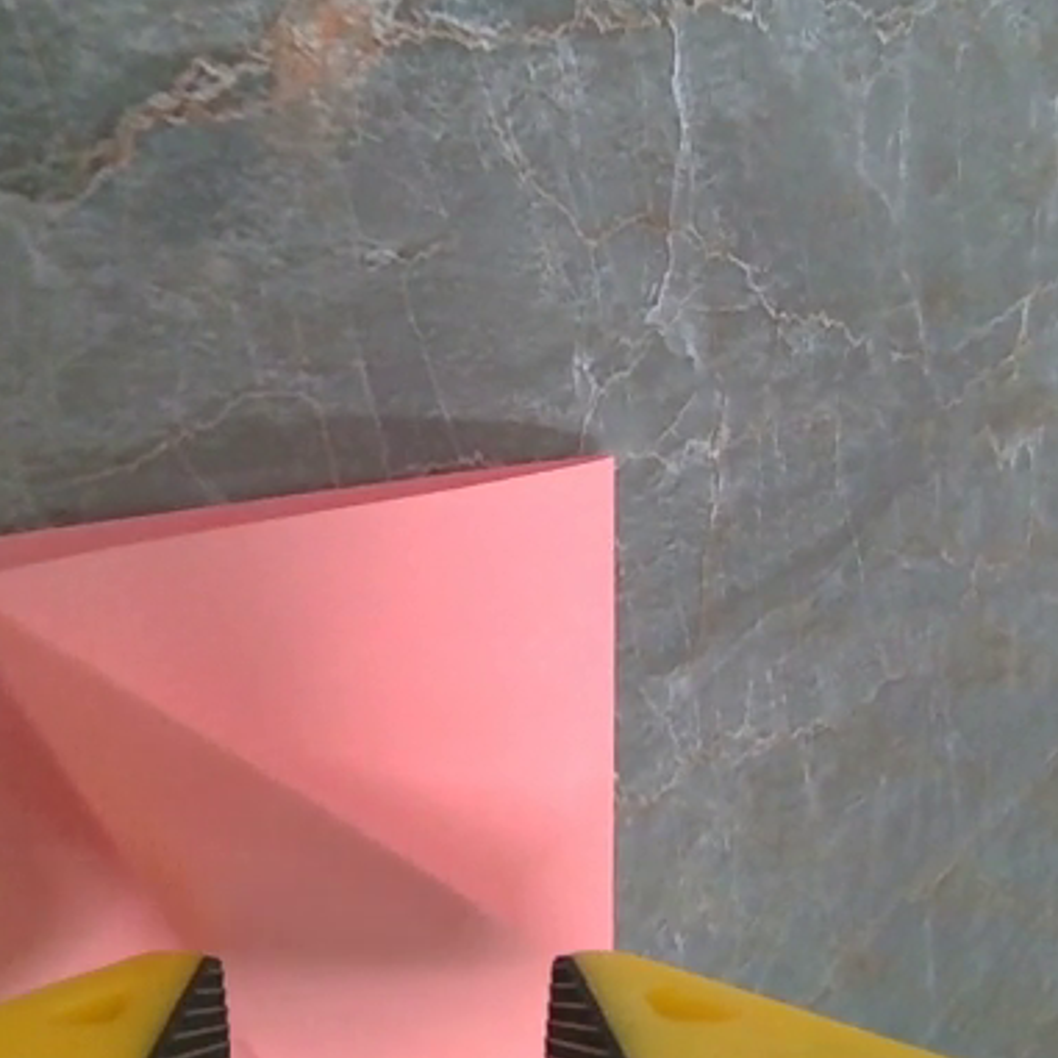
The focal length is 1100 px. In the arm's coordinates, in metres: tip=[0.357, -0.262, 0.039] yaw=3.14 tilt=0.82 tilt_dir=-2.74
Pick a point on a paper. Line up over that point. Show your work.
Paper: pixel (290, 734)
Where the gripper would land: (216, 911)
Gap right in the picture ~ 0.009 m
Gap up in the picture ~ 0.017 m
Picture right, in the arm's axes = (cos(yaw), sin(yaw)) = (cos(3.14), sin(3.14)) = (-1.000, 0.002)
Picture up, in the arm's axes = (-sin(yaw), cos(yaw)) = (-0.002, -1.000)
Move = gap right * picture right + gap up * picture up = 0.009 * (-1.000, 0.002) + 0.017 * (-0.002, -1.000) = (-0.009, -0.017) m
New position = tip + move = (0.357, -0.262) + (-0.009, -0.017) = (0.348, -0.279) m
Length of the move = sqrt((-0.009)**2 + (-0.017)**2) = 0.019 m
Lined up to begin with (within 0.02 m)? 0.019 < 0.02, so yes
